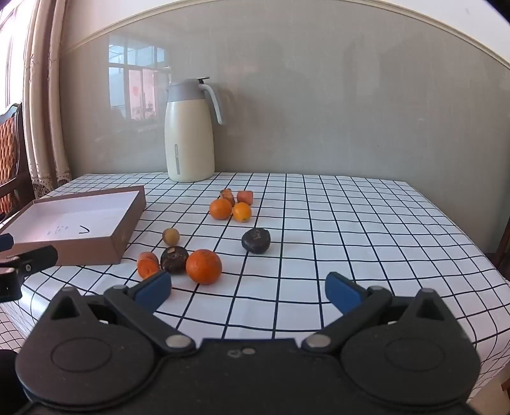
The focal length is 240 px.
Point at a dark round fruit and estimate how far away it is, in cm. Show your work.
Position in the image: (255, 241)
Edges: (241, 241), (270, 241)
Span in pixels = 270 − 241 = 29 px
Actual span ≈ 4.1 cm
Depth = focal length × actual span ÷ span in pixels = 240 × 4.1 ÷ 29 = 33.9 cm
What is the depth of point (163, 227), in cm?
40.6
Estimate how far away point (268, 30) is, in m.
0.512
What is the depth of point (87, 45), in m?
0.564
